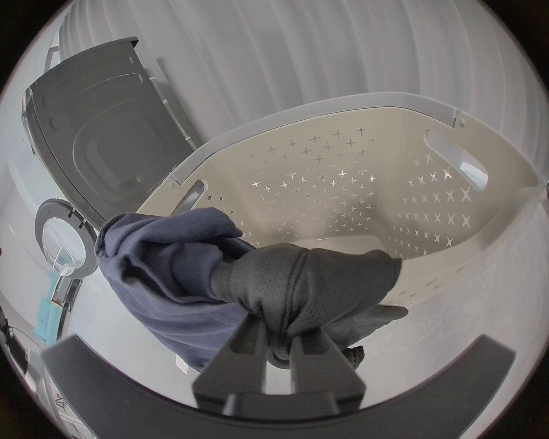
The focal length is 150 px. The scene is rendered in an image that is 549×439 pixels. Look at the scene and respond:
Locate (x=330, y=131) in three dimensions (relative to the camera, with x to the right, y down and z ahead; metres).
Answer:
(0.088, -0.139, 0.208)

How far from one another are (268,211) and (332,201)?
152 millimetres

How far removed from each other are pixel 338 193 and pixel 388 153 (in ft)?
0.41

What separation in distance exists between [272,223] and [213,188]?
184mm

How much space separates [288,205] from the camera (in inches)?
13.63

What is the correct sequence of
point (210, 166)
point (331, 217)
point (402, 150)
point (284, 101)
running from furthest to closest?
point (284, 101), point (331, 217), point (210, 166), point (402, 150)

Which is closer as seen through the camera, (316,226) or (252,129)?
(252,129)

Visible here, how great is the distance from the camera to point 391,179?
0.743ft

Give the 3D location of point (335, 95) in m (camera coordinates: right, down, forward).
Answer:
(0.189, -0.391, 0.367)

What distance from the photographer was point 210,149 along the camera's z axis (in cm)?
24.7

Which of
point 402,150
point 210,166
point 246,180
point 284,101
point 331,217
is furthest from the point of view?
point 284,101

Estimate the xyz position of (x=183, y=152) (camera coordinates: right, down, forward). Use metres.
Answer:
(-0.303, -0.221, 0.418)

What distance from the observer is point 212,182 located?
10.25 inches

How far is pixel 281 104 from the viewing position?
471 millimetres

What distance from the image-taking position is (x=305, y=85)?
34.1 cm

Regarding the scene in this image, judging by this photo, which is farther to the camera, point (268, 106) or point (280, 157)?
point (268, 106)

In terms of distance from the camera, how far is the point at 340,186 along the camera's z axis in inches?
11.04

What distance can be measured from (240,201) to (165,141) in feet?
1.06

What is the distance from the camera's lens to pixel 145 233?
0.08 metres

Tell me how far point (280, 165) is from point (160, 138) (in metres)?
0.38

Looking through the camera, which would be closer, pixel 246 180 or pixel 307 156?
pixel 307 156

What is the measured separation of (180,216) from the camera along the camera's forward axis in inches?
3.84

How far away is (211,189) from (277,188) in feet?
0.44
